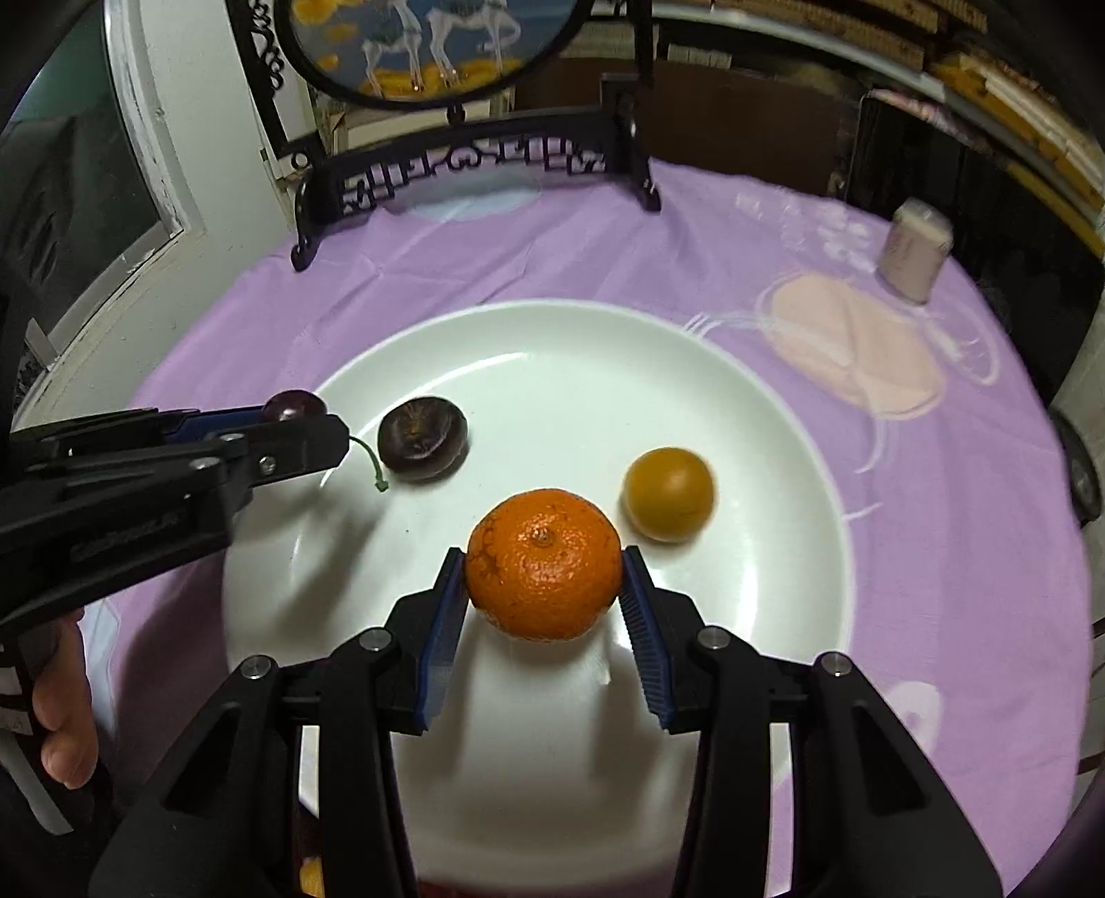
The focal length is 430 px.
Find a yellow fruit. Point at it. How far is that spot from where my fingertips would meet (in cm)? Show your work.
Where the fingertips would meet: pixel (550, 568), depth ≈ 12.9 cm
Yellow fruit: pixel (668, 492), depth ≈ 14.7 cm
Forward = object depth − fingertip depth = 14.7 − 12.9 = 1.8 cm
Right of the fingertips ≈ 4.2 cm
Down from the fingertips ≈ -2.2 cm
Total distance = √(forward² + right² + down²) = √(1.8² + 4.2² + (-2.2)²) = 5.1 cm
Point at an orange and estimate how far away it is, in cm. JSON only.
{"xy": [544, 564], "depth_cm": 10.1}
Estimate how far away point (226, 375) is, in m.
0.271
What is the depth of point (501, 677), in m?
0.141
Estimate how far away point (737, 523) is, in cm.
16.4
